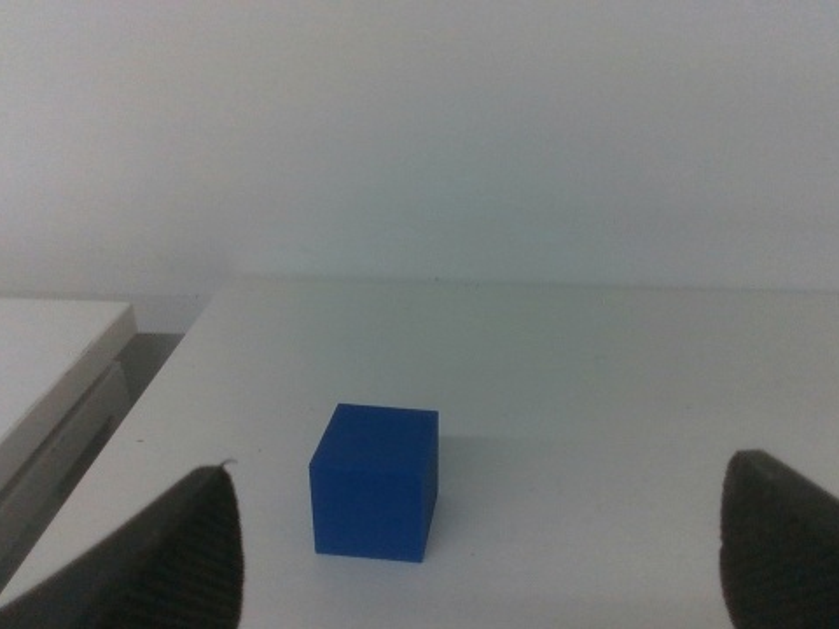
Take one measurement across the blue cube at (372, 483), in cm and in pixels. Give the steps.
Real span: about 6.9 cm
Endpoints: (367, 556), (379, 407)
Apparent span = sqrt((379 - 367)^2 + (556 - 407)^2) = 149 px
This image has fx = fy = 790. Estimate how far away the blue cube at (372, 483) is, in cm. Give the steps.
Depth = focal length * real span / apparent span = 790 * 6.9 / 149 = 36.6 cm
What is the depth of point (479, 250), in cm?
63.6
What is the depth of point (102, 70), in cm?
58.3
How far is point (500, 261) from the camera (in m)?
0.640
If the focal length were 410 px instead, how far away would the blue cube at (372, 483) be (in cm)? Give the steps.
Depth = focal length * real span / apparent span = 410 * 6.9 / 149 = 19.0 cm
